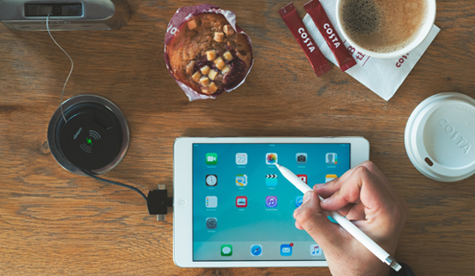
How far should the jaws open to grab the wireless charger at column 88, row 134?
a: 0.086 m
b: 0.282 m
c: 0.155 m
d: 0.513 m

a: 0.086 m

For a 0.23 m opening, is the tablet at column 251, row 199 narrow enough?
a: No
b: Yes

b: Yes

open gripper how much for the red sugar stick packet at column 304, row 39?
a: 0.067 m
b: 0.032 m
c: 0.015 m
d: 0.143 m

c: 0.015 m

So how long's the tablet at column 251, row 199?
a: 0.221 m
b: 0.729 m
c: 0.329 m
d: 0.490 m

a: 0.221 m

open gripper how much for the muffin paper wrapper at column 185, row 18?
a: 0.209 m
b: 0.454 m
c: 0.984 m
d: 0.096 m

d: 0.096 m

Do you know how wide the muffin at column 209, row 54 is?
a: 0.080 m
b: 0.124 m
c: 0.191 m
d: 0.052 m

a: 0.080 m

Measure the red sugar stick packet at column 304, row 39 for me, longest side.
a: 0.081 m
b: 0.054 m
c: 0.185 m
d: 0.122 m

a: 0.081 m

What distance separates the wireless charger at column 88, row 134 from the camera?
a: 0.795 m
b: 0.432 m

b: 0.432 m

